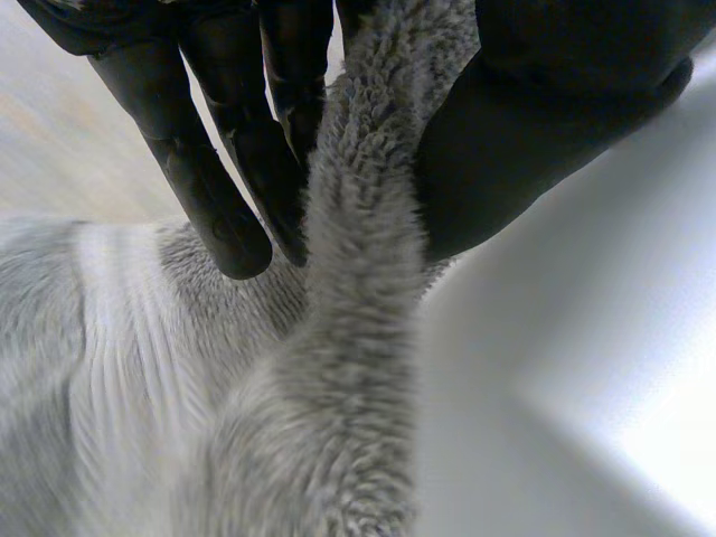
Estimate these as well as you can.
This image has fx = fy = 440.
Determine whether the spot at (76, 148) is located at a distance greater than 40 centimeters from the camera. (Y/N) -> Y
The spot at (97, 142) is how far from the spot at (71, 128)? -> 3.2 centimeters
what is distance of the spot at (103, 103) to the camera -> 52.4 centimeters
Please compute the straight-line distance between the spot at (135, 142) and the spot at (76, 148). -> 6.7 centimeters
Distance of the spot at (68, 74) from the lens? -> 51.0 centimeters
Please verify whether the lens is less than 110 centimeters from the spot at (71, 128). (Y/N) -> Y
